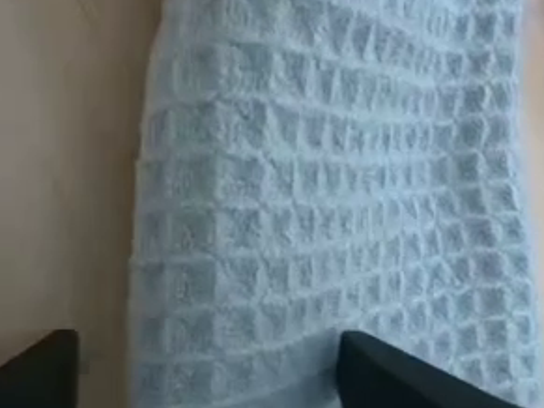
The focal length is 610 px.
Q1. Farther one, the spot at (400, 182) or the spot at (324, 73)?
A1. The spot at (400, 182).

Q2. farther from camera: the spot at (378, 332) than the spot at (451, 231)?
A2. No.

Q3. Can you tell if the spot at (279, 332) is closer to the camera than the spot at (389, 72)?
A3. Yes.

